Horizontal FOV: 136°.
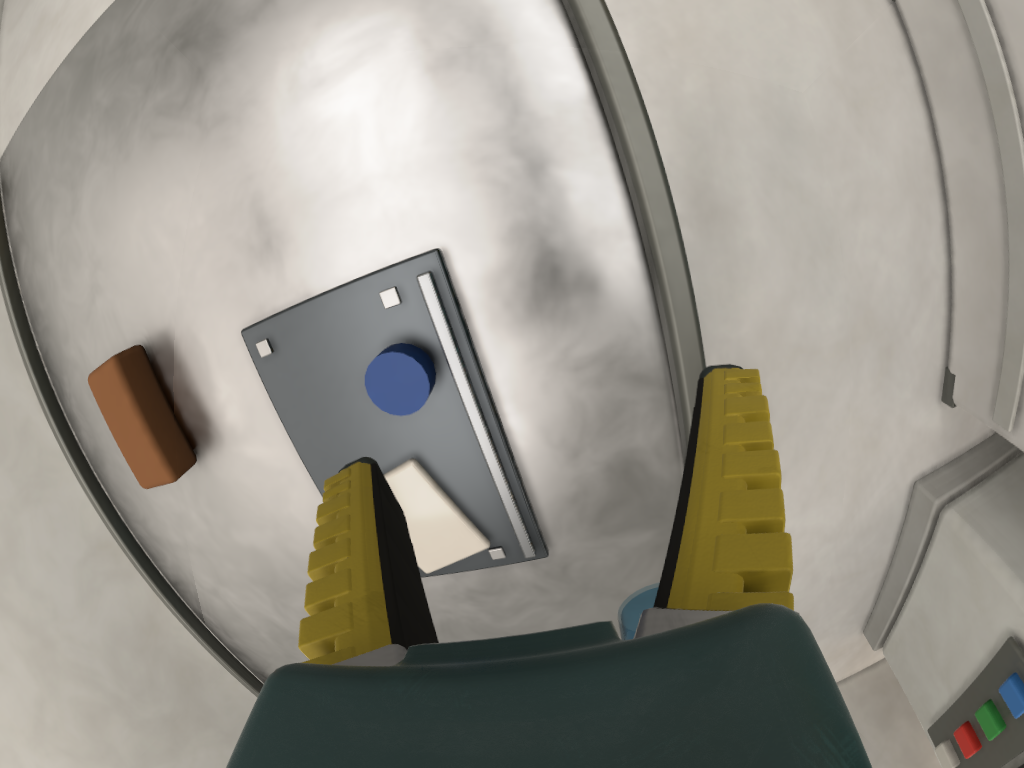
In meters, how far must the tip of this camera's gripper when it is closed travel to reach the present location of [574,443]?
0.178

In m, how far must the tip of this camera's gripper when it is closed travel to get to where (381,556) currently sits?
0.064

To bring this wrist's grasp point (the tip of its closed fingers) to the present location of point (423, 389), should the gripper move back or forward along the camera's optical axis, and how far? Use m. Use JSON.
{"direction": "forward", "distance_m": 0.130}

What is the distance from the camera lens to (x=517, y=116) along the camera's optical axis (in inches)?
9.07

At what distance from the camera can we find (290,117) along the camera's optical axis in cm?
23.0

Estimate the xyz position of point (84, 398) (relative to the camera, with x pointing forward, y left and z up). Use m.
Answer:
(0.329, 0.503, -0.017)

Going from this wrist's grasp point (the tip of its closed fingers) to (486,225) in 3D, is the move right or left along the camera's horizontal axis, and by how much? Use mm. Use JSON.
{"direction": "left", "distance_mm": 25}

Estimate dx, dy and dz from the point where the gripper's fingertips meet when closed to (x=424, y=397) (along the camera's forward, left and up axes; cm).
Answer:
(13.2, 6.5, 1.4)

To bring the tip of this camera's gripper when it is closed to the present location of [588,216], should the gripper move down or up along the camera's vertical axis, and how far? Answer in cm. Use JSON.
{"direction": "up", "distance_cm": 12.7}

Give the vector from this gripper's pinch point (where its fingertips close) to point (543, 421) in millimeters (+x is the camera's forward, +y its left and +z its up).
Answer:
(168, -13, -4)

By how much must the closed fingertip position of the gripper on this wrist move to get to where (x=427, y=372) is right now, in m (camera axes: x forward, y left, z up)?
(0.128, 0.062, 0.030)

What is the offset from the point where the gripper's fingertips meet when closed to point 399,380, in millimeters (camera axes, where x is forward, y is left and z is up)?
(128, 80, 25)

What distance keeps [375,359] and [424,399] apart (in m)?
0.040

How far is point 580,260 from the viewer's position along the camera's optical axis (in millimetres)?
263

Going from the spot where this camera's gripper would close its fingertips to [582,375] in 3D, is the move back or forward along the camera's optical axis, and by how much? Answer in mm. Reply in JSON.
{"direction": "forward", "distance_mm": 153}

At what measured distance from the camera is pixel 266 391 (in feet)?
1.013

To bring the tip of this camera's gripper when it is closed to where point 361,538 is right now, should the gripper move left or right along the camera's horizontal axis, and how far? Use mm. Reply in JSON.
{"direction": "left", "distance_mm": 46}

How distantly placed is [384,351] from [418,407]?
0.042m

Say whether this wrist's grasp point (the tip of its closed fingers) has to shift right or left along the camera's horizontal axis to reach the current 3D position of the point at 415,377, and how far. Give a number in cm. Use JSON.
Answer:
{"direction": "left", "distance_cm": 7.0}

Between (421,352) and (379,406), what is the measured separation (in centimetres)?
4.5
